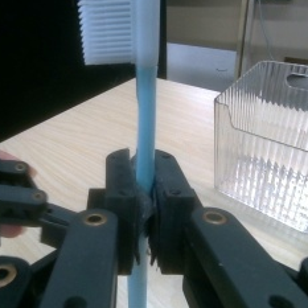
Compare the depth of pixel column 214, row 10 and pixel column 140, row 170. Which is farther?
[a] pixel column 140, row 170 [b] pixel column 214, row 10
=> [b] pixel column 214, row 10
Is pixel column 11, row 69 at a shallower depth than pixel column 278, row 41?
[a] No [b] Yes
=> [b] Yes
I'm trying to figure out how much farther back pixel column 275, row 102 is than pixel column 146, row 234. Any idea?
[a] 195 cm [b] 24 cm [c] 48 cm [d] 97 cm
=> [b] 24 cm
